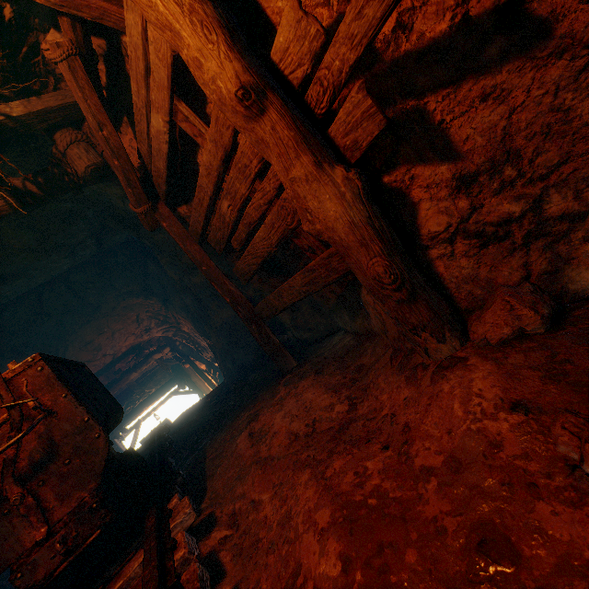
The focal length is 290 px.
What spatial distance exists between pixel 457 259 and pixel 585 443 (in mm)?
993

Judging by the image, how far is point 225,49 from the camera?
1.49 metres

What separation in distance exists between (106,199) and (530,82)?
6.68 meters

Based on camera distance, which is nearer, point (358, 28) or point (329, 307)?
point (358, 28)

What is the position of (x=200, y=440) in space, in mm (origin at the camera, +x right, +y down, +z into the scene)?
(-1489, 2302, 4648)

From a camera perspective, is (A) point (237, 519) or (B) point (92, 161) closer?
(A) point (237, 519)

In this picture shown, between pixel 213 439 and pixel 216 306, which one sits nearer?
pixel 213 439

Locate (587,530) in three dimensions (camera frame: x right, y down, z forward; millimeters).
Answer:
(783, 631, 787)

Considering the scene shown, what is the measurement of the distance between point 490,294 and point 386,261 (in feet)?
2.02

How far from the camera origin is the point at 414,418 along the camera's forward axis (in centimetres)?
155

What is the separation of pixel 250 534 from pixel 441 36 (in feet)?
9.58

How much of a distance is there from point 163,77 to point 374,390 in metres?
2.94

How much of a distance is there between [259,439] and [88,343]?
8779 millimetres

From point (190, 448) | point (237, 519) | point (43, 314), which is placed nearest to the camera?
point (237, 519)

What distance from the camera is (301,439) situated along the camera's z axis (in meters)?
2.31

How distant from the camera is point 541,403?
1.12 meters

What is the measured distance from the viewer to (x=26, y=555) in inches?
67.4

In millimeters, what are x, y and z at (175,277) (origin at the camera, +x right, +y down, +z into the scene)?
(-2838, -405, 7012)

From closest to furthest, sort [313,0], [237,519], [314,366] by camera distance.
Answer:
[313,0] < [237,519] < [314,366]

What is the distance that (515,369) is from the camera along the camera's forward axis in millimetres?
1286

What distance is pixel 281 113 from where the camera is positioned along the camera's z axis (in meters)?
1.53

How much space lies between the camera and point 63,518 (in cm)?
181

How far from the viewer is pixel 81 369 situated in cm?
294
